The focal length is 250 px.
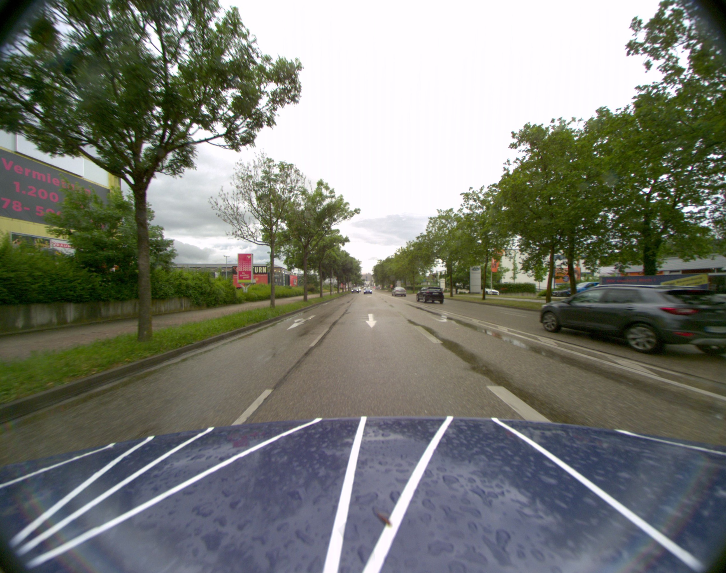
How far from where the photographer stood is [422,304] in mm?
22214

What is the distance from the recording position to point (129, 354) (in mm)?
5704

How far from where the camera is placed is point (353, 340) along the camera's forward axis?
8.06 m

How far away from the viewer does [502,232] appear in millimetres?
18379

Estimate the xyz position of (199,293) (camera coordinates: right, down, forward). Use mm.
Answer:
(-10818, 281, 16751)

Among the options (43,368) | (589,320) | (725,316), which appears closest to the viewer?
(725,316)

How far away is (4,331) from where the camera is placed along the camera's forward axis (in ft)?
26.3

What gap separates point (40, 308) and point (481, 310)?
21.2 meters

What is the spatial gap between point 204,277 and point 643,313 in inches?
837

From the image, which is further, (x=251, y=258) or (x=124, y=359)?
(x=251, y=258)

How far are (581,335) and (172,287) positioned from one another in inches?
732

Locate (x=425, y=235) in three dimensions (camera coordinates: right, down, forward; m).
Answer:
(8.38, -7.35, 34.91)

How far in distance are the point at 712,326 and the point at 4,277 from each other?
56.5 feet

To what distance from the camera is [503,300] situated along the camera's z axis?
2593 cm

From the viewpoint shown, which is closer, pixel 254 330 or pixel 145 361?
pixel 145 361

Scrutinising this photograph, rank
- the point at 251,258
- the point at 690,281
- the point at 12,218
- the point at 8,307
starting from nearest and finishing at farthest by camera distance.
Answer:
the point at 8,307 < the point at 690,281 < the point at 12,218 < the point at 251,258

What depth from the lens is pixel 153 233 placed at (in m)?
12.7

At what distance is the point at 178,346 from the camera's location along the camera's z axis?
675 cm

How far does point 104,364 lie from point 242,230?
10892 millimetres

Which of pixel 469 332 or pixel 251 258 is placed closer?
pixel 469 332

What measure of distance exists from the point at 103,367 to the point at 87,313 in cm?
820

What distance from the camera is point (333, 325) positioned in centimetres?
1145

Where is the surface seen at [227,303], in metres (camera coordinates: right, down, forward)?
(-11.02, 1.11, 20.58)
